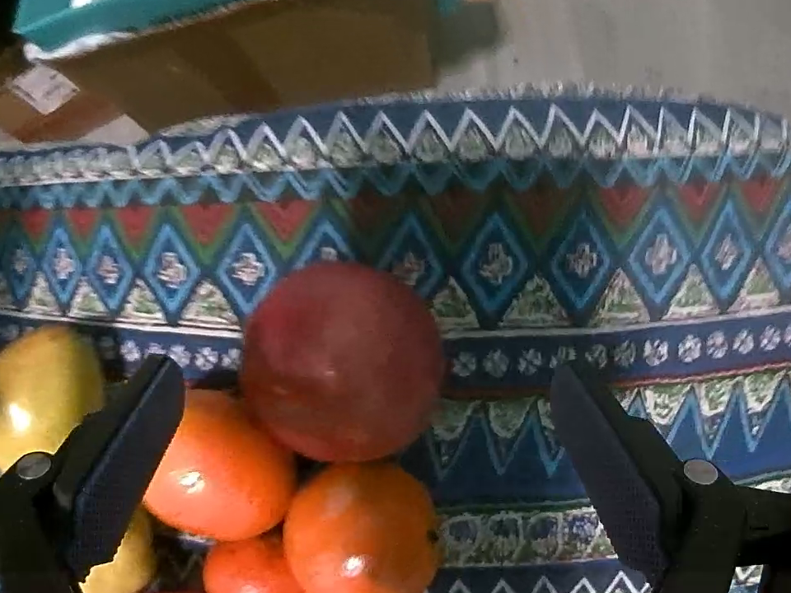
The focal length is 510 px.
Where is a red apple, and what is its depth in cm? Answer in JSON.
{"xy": [343, 366], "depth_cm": 14.7}
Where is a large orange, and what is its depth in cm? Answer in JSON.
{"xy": [361, 526], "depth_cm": 14.6}
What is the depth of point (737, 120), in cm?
18.3
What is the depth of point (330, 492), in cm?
15.7
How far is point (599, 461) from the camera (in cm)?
8.4
